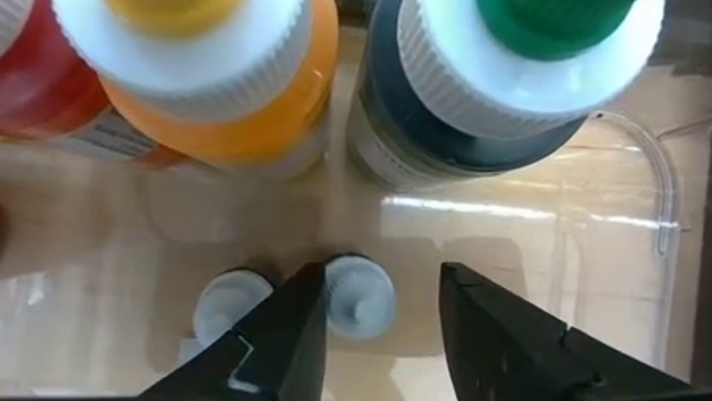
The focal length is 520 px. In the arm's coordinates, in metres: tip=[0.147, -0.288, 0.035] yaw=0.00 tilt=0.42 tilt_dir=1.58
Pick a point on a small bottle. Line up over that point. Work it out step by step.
Small bottle: at (517, 15)
Spot straight below the gripper: (392, 291)
Gap right in the image: about 0.007 m
Gap up in the image: about 0.033 m
Image right, in the arm's axes = (cos(yaw), sin(yaw)) = (cos(0.00), sin(0.00)) = (1.000, 0.000)
Image up, in the arm's axes = (-sin(yaw), cos(yaw)) = (0.000, 1.000)
Move = gap right * image right + gap up * image up = 0.007 * (1.000, 0.000) + 0.033 * (0.000, 1.000) = (0.007, 0.033) m
Target = tip + move = (0.147, -0.288) + (0.007, 0.033) = (0.154, -0.255) m
Distance to move = sqrt(0.007^2 + 0.033^2) = 0.034 m
Already lined up (within 0.02 m)? 0.034 >= 0.02, so no
